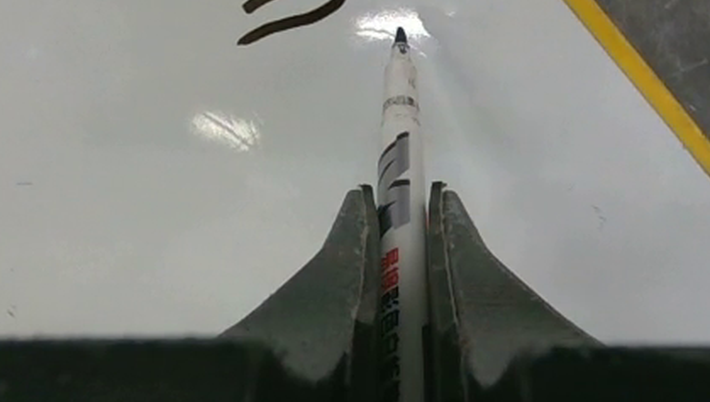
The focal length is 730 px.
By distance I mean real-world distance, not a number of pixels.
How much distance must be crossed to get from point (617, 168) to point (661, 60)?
0.260 meters

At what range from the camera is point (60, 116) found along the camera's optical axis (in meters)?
0.241

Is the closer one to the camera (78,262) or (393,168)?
(393,168)

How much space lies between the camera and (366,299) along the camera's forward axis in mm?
91

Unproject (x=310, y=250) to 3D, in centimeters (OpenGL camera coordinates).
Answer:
(-1.3, -1.5, -24.0)

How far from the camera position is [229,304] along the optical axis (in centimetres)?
25.6

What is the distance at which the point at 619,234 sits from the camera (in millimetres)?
213

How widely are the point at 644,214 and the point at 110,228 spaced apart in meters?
0.172

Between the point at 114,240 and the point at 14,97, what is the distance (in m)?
0.056

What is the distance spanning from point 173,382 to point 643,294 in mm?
209

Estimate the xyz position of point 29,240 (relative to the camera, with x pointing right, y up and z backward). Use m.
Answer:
(-0.112, -0.013, -0.266)

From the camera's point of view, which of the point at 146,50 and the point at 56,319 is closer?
the point at 146,50

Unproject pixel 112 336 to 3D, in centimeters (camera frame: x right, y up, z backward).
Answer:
(-8.5, -4.7, -27.5)

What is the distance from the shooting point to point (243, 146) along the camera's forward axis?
0.228 m

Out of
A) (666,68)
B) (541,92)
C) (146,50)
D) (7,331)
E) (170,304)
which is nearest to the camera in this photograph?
(541,92)

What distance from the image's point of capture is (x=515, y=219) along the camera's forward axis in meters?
0.218

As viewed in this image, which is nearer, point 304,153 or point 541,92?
point 541,92

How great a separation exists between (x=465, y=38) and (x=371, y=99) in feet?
0.108

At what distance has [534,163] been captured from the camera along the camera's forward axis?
0.685 feet

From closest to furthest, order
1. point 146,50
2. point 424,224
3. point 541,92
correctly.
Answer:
point 424,224, point 541,92, point 146,50

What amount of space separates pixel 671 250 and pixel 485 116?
0.069 m

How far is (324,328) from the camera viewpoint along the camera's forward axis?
0.080m

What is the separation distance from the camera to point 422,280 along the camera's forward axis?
3.95 inches
